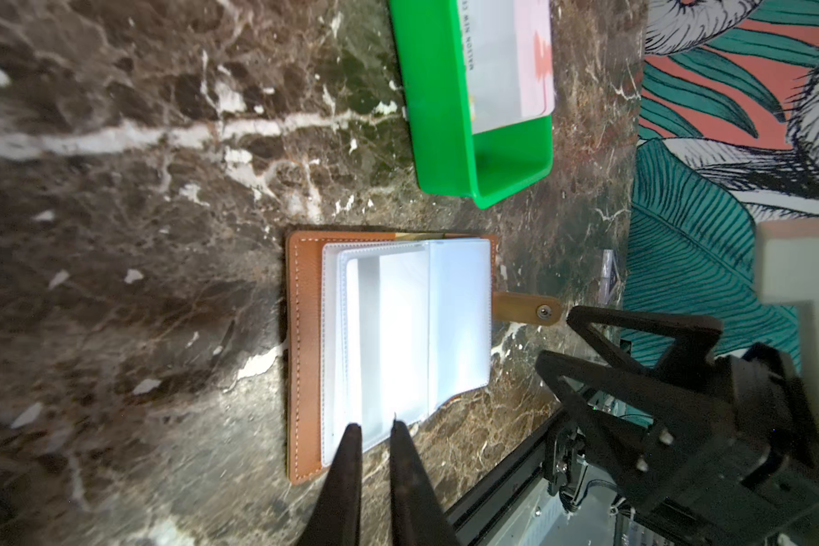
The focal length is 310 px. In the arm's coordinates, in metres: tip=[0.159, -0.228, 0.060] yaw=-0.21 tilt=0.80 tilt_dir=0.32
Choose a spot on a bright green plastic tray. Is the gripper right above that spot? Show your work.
Bright green plastic tray: pixel (520, 164)
Spot straight below the gripper: (296, 385)
Offset right in the picture ≈ 0.152 m
Offset up in the picture ≈ 0.101 m
Picture right, in the arm's axes = (cos(yaw), sin(yaw)) = (cos(-0.21), sin(-0.21)) = (0.978, -0.208)
Picture up, in the arm's axes = (-sin(yaw), cos(yaw)) = (0.208, 0.978)
Move = offset right × picture right + offset up × picture up = 0.152 × (0.978, -0.208) + 0.101 × (0.208, 0.978) = (0.170, 0.067) m
Goal = tip + move = (0.159, -0.228) + (0.170, 0.067) = (0.329, -0.161) m
Length of the move = √(0.170² + 0.067²) = 0.183 m
Lined up (within 0.02 m)? 0.183 ≥ 0.02, so no
